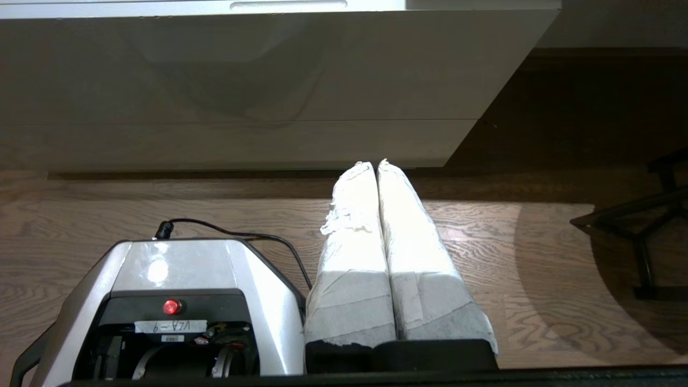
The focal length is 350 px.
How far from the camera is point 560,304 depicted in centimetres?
83.6

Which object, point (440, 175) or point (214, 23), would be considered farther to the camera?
point (440, 175)

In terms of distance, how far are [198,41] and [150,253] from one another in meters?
0.41

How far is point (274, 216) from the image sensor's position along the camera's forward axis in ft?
2.93

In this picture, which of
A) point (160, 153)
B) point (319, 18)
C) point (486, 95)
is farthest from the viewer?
point (160, 153)

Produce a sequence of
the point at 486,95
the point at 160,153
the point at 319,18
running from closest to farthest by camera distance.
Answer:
the point at 319,18, the point at 486,95, the point at 160,153

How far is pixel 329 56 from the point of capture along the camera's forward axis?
1.361 feet

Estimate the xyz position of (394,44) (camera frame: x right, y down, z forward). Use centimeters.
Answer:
(5.2, -17.7, 39.5)

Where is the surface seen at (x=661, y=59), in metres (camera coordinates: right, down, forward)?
(0.881, -0.396, 0.970)

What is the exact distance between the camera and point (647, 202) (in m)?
0.67

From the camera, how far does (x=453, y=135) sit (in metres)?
0.64

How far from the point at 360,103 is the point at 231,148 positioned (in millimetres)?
314

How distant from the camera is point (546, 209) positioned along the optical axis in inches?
34.28

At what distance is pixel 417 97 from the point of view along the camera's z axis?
513mm

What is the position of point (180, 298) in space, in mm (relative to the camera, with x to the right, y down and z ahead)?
(-298, 176, 610)

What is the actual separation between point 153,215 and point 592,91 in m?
1.23

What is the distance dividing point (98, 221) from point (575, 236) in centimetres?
123.5

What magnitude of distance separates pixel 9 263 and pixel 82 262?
0.22 m

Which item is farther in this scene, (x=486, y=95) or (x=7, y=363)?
(x=7, y=363)

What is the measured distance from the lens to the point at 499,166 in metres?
0.90

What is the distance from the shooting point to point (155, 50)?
402 mm

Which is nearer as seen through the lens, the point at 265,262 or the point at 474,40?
the point at 474,40

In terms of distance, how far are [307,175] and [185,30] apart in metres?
0.56
